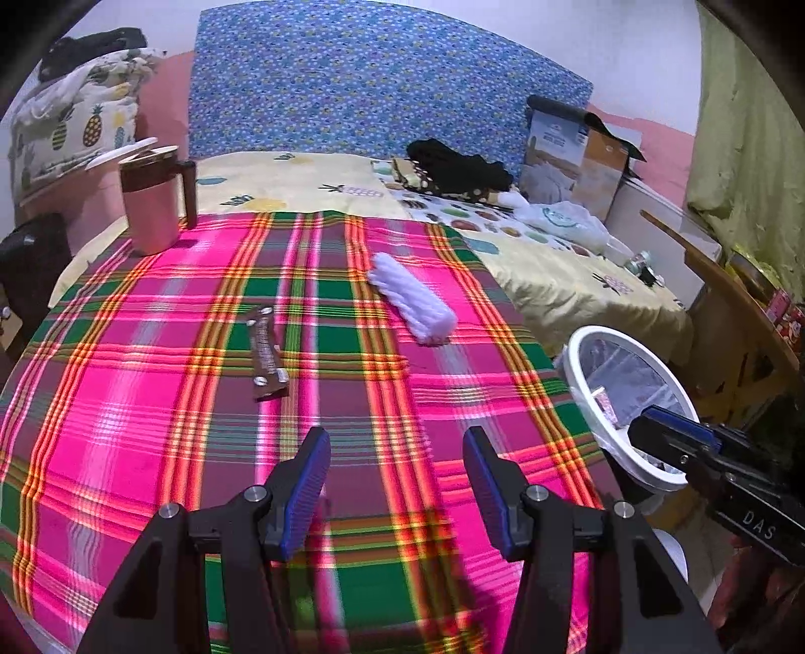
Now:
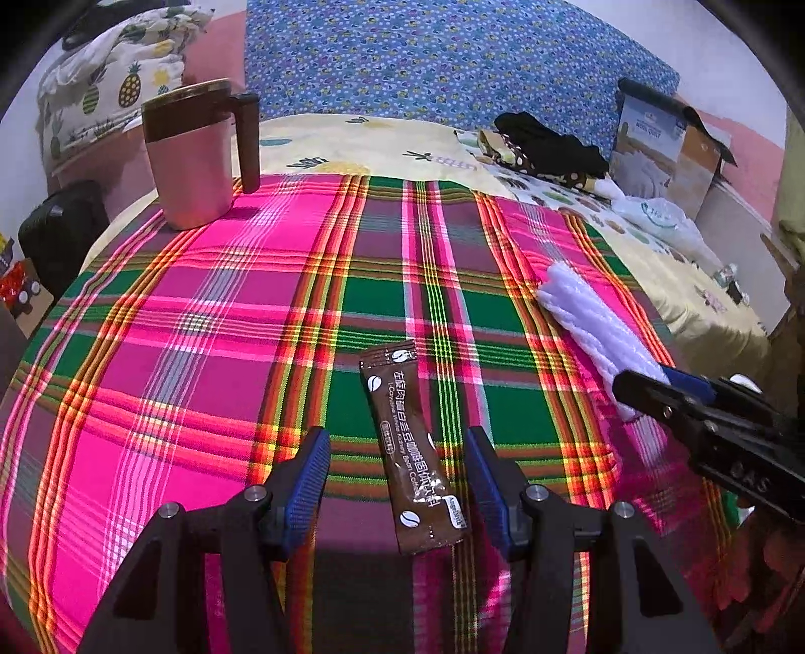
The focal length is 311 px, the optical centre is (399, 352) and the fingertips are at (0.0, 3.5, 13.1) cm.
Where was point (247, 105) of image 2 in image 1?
[189, 169]
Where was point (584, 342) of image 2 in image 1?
[392, 299]
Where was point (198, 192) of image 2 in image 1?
[158, 229]
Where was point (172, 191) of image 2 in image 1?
[140, 227]
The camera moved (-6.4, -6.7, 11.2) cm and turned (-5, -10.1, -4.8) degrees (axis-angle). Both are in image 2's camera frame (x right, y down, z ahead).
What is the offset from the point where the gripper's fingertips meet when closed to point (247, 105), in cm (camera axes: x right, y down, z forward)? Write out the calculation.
Match in image 1: (189, 169)
Lens distortion: too large to triangulate
Estimated depth ≈ 16.0 cm
Right of the camera ≈ -11.7 cm
Down from the camera ≈ -19.0 cm
Offset = (right, down, depth) - fingertips = (-11.7, -19.0, 16.0) - (0.0, 3.5, 13.1) = (-11.7, -22.5, 2.9) cm
Would closing now pinch that exact spot? no
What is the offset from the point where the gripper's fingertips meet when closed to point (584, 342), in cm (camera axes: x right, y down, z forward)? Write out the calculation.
Match in image 1: (392, 299)
Lens distortion: too large to triangulate
Estimated depth ≈ 16.7 cm
Right of the camera ≈ 11.4 cm
Down from the camera ≈ -0.7 cm
Offset = (right, down, depth) - fingertips = (11.4, -0.7, 16.7) - (0.0, 3.5, 13.1) = (11.4, -4.2, 3.6) cm
Would closing now pinch that exact spot? no
